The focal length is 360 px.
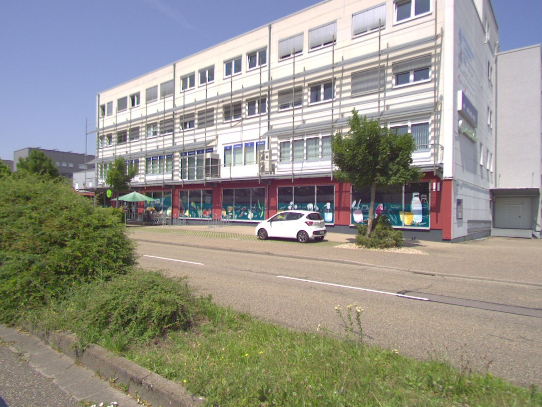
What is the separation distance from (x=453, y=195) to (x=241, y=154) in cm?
1481

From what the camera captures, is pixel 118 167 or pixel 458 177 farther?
pixel 118 167

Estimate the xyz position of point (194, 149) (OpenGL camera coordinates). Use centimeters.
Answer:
(-651, 442, -2994)

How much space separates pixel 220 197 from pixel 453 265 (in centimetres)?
1941

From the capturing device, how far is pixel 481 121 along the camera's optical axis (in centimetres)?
2499

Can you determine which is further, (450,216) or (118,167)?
(118,167)

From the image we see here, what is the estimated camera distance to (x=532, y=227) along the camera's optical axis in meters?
28.7

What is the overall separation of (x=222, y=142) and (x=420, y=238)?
1597cm

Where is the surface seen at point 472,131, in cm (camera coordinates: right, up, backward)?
(1159, 405, -2107)

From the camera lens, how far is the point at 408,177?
14.2 metres

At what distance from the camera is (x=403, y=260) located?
11.8m

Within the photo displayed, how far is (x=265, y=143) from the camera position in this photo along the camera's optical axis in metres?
25.3

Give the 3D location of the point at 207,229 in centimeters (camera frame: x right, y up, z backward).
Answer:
(-440, -173, -2444)

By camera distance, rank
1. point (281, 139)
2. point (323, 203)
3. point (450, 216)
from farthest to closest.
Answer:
point (281, 139), point (323, 203), point (450, 216)

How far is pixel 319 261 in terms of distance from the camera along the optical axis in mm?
11978

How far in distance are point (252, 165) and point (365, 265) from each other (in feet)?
52.6

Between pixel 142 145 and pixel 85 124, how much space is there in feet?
33.0

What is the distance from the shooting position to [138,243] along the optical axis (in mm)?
5834

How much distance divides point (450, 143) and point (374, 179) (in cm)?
582

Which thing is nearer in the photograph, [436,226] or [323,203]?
[436,226]

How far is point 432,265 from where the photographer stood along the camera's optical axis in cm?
1104

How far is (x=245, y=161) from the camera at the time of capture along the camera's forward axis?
87.4 ft

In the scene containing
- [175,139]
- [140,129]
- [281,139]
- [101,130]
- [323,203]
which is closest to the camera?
[323,203]
